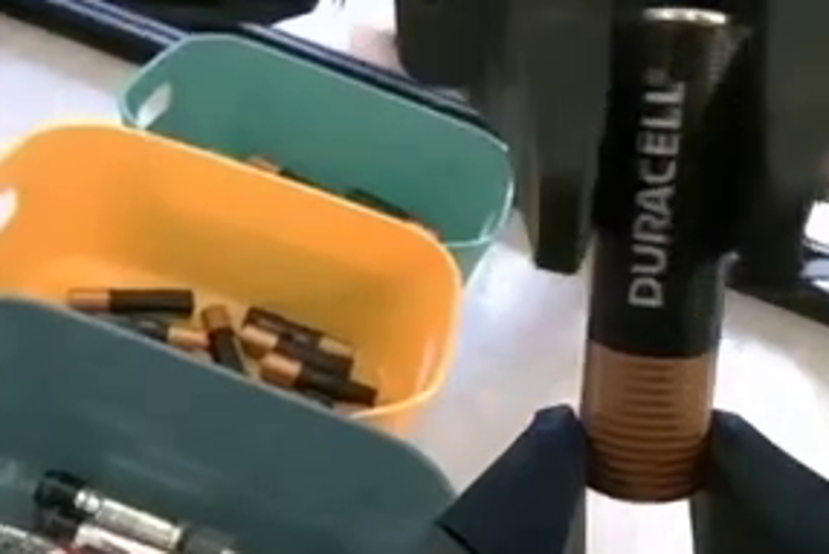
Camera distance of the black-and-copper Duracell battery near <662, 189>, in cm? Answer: ~9.0 cm
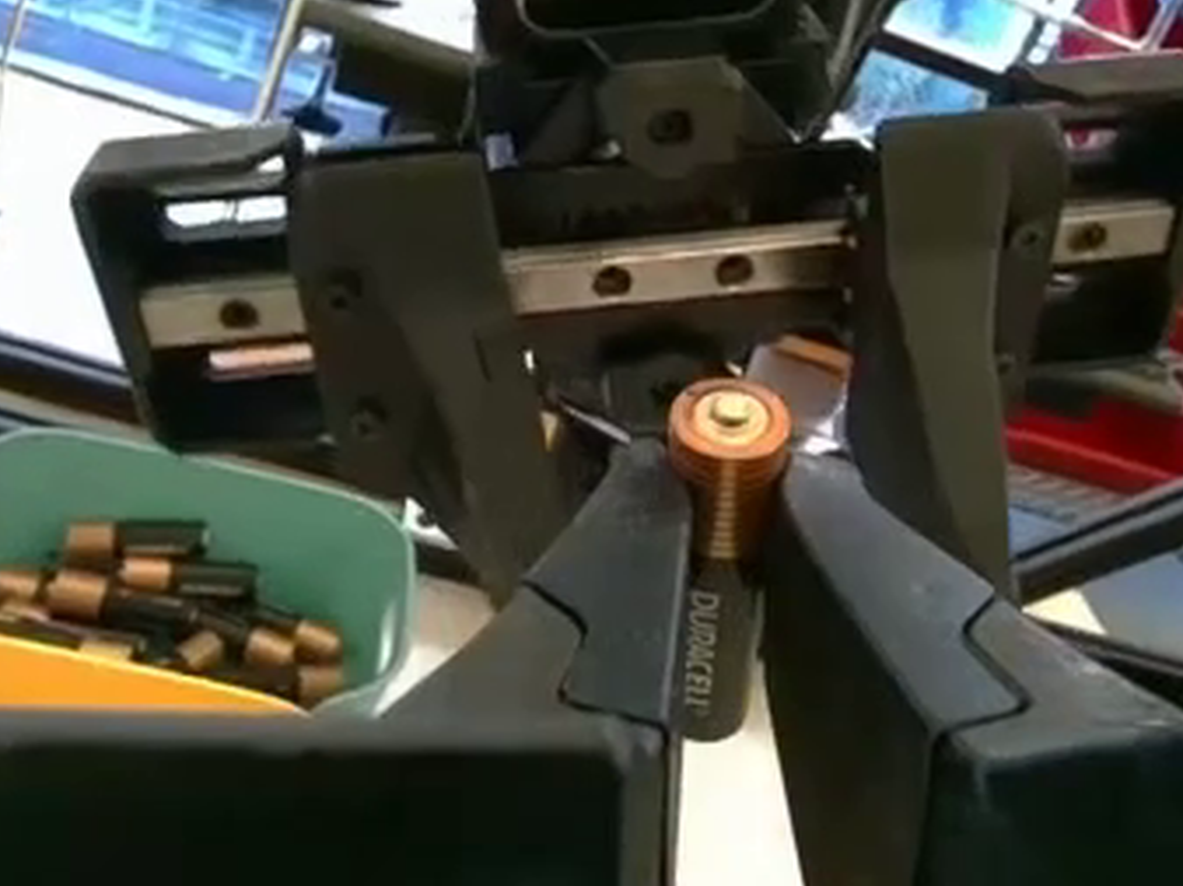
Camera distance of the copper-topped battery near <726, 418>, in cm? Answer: ~9.8 cm
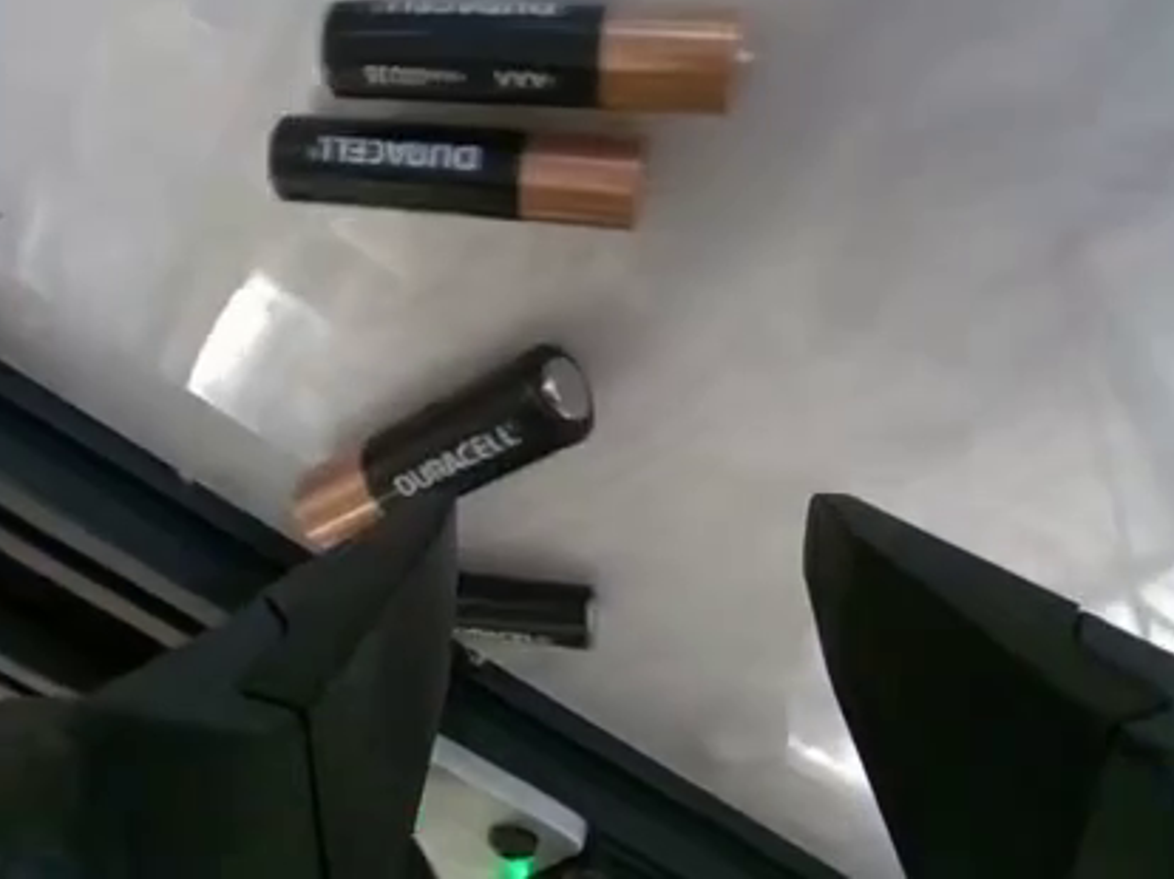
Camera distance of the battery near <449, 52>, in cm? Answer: ~9.3 cm
